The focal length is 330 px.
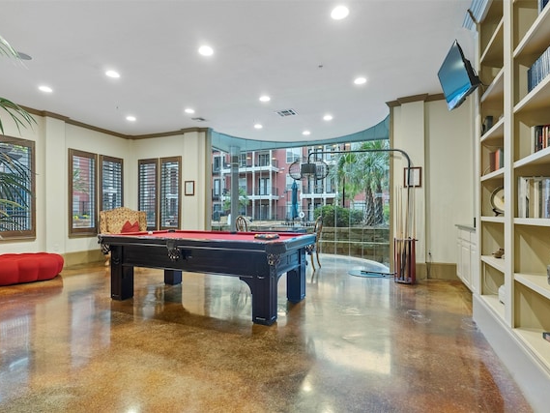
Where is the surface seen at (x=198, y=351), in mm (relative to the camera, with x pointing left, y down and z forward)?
(645, 1221, 2765)

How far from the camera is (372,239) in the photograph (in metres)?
7.80

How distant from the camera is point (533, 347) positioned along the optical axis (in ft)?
7.07

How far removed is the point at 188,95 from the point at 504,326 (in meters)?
5.15

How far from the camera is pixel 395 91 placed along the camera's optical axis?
531cm

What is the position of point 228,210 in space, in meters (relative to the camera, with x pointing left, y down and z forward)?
(1.27, 0.10, 8.99)

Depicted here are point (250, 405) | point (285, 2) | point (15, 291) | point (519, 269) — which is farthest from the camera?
point (15, 291)

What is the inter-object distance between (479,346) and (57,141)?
7.52 metres

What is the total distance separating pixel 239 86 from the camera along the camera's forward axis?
510 cm

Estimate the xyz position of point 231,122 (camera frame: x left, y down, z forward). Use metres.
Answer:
(0.94, -1.81, 7.06)

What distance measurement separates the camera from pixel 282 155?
9201mm

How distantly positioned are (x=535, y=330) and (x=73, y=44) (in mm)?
5218

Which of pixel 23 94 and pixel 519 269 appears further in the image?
pixel 23 94

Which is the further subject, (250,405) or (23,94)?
(23,94)

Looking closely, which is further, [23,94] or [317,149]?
[317,149]

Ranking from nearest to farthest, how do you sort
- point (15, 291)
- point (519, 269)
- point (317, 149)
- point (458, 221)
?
point (519, 269) → point (15, 291) → point (458, 221) → point (317, 149)

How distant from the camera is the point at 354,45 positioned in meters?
3.86

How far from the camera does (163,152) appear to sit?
8057 mm

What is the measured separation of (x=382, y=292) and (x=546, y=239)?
8.13 feet

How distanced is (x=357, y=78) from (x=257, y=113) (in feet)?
7.33

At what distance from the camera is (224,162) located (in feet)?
29.4

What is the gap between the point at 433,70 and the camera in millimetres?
4559

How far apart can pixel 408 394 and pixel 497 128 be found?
7.55ft
